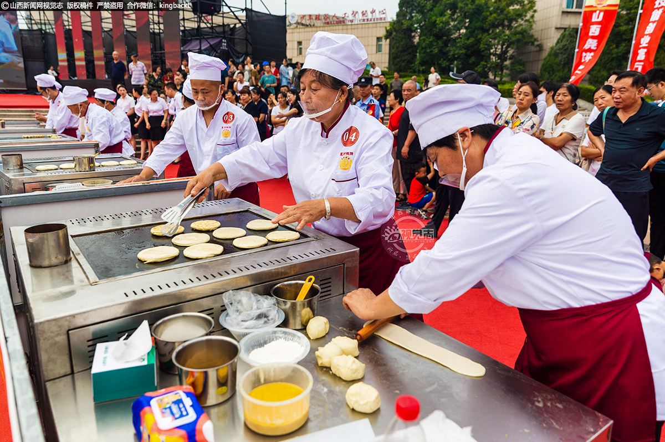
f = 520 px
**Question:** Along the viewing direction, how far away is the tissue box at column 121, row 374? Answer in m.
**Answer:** 1.056 m

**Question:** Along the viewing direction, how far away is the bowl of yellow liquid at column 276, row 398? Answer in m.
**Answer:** 1.032 m

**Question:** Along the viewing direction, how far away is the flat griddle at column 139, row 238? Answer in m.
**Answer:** 1.629 m

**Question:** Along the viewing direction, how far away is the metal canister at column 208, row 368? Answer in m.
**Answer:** 1.099 m

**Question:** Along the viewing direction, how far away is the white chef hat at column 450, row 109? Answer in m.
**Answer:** 1.300 m

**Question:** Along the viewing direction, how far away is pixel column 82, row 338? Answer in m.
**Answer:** 1.124 m

